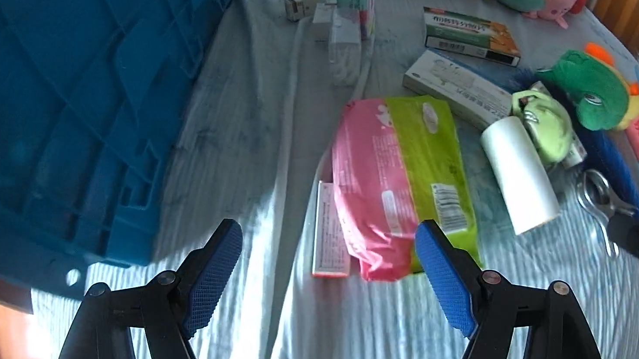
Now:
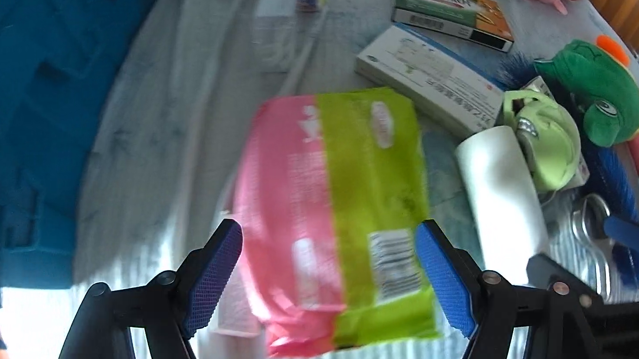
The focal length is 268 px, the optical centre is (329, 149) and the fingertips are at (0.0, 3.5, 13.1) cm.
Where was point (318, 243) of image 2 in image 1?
[397, 192]
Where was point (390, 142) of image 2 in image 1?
[436, 129]
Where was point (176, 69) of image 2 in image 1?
[259, 81]
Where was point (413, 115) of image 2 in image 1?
[450, 113]
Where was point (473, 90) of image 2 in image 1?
[490, 95]
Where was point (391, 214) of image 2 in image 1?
[443, 175]
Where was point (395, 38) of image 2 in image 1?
[430, 59]
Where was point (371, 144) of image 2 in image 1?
[424, 130]
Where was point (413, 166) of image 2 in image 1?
[453, 146]
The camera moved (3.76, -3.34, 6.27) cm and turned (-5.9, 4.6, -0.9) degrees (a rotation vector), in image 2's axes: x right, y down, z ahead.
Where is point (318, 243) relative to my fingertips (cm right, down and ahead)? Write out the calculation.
In image 1: (397, 192)
Lens distortion: small
Corrected for the turn = (397, 192) rotated by (5.9, -4.6, 0.9) degrees = (373, 164)
Parallax in y = 164 - 243 = -79 px
Pixels from centre = 164 - 149 = 15 px
Depth = (focal length * move down - pixels from centre * move ahead) / parallax = (268 * (-3.34) - 15 * 6.27) / (-79) = (-895.12 - 94.05) / (-79) = -989.17 / (-79) = 12.5 cm
Right of the camera = (x - centre x) * depth / focal length = (318 - 329) * 12.5 / 268 = -0.5 cm
Down from the camera = (y - centre y) * depth / focal length = (243 - 149) * 12.5 / 268 = 4.4 cm
From the fingertips = (right, down, depth) - fingertips = (-0.5, 4.4, 12.5) - (0.0, 3.5, 13.1) = (-0.5, 0.9, -0.6) cm
Between the fingers? yes
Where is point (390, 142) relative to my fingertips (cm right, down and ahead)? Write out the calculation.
In image 1: (436, 129)
Lens distortion: small
Corrected for the turn = (436, 129) rotated by (5.9, -4.6, 0.9) degrees = (413, 103)
Parallax in y = 103 - 142 = -39 px
Pixels from centre = 103 - 149 = -46 px
Depth = (focal length * move down - pixels from centre * move ahead) / parallax = (268 * (-3.34) - (-46) * 6.27) / (-39) = (-895.12 - (-288.42)) / (-39) = -606.7 / (-39) = 15.6 cm
Right of the camera = (x - centre x) * depth / focal length = (390 - 329) * 15.6 / 268 = 3.6 cm
Down from the camera = (y - centre y) * depth / focal length = (142 - 149) * 15.6 / 268 = -0.4 cm
From the fingertips = (right, down, depth) - fingertips = (3.6, -0.4, 15.6) - (0.0, 3.5, 13.1) = (3.6, -3.9, 2.5) cm
Between the fingers? no
